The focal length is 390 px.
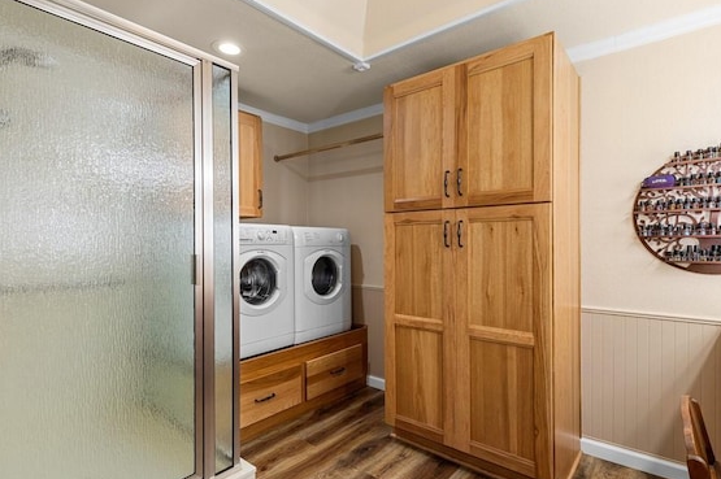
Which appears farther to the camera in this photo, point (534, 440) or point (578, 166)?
point (578, 166)

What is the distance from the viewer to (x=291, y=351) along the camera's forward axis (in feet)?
8.44

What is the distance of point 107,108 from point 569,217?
211 centimetres

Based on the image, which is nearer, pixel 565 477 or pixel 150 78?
pixel 150 78

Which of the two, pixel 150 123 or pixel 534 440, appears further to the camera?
pixel 534 440

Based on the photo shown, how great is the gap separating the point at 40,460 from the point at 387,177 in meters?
1.97

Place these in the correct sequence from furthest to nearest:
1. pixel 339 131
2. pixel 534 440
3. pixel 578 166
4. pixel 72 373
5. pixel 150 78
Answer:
pixel 339 131, pixel 578 166, pixel 534 440, pixel 150 78, pixel 72 373

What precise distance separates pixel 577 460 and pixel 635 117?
6.13 ft

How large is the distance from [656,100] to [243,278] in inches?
98.3

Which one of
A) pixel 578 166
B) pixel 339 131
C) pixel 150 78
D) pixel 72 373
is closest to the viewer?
pixel 72 373

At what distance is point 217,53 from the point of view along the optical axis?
91.5 inches

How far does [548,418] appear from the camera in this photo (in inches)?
69.6

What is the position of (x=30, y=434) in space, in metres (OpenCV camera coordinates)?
(-1.04, 0.61, 1.18)

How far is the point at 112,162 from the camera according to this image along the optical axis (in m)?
1.38

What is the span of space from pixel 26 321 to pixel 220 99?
1122mm

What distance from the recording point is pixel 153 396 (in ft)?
4.82

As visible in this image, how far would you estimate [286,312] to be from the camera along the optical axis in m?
2.61

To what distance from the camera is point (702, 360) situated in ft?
6.26

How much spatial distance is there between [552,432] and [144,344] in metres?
1.79

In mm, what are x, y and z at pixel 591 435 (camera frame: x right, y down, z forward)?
(1305, 1111, 2202)

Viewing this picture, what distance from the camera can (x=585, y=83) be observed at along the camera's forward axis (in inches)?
88.4

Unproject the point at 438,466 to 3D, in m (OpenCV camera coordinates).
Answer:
(0.42, 1.24, 2.10)

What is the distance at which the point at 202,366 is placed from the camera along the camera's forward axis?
1.62 meters
